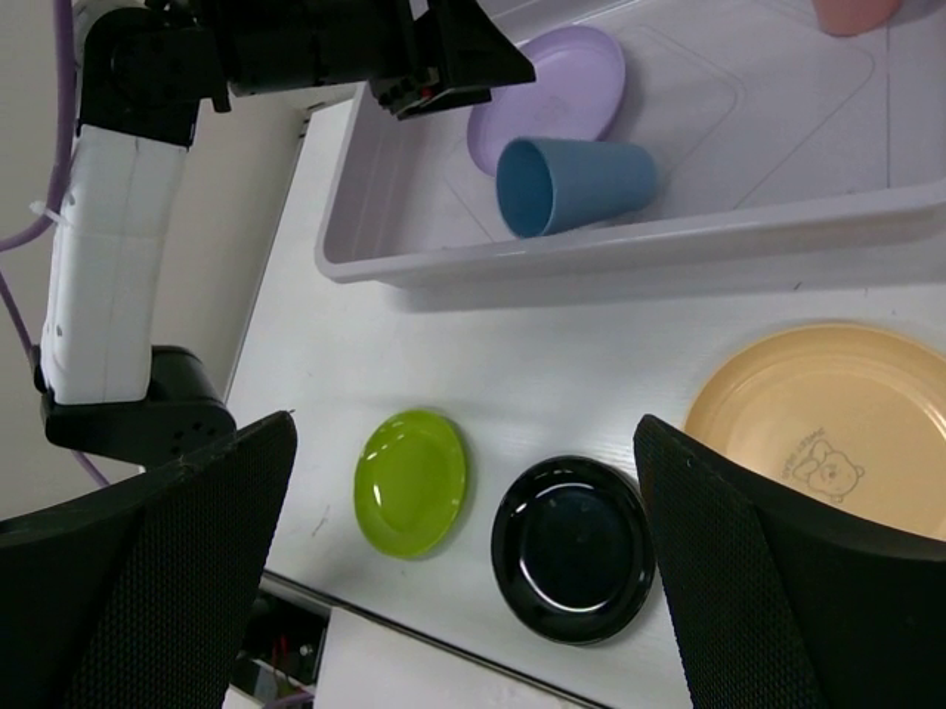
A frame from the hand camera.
Measured against the blue cup at 556,185, the pale orange-yellow plate at 832,409 falls to the right in the image.
In image coordinates, the black plate at 572,553 lies on the following side of the gripper: right.
Considering only the image's vertical axis, the way the black plate at 572,553 lies from the pale orange-yellow plate at 832,409 is down.
